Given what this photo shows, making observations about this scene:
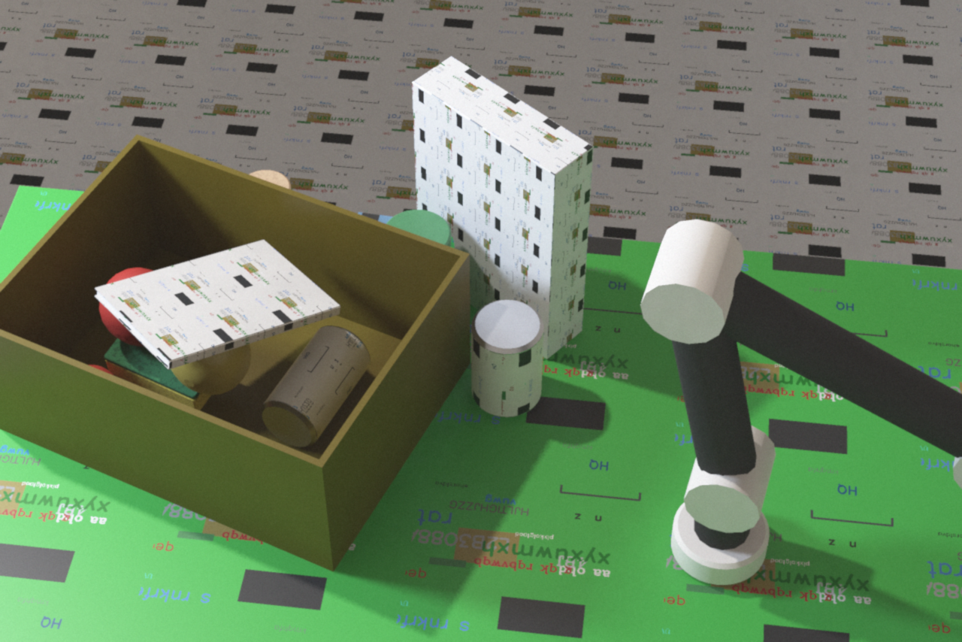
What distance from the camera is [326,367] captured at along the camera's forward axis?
1855 mm

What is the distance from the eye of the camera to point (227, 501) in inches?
69.61

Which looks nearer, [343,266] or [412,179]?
[343,266]

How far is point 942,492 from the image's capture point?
183.3 cm

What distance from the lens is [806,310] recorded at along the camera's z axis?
1569 millimetres

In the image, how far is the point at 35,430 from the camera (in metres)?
1.85

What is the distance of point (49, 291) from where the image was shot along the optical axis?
1.87m

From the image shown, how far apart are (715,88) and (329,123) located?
77.0cm

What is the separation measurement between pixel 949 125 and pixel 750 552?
78.37 inches

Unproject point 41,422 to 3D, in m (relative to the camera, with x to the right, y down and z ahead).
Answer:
(-0.447, 0.104, 1.834)

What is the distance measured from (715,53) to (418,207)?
183.3 centimetres

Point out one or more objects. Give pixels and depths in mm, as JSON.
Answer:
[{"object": "can", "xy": [316, 386], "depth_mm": 1840}, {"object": "box", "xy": [506, 194], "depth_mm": 1824}]

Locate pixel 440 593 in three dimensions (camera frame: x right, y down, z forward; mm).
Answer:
(-39, 265, 1752)

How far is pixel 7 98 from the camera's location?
3575 millimetres

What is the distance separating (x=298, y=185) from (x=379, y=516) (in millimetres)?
1678

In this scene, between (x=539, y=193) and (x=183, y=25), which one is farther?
(x=183, y=25)

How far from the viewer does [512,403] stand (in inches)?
73.83

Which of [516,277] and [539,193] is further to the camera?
[516,277]
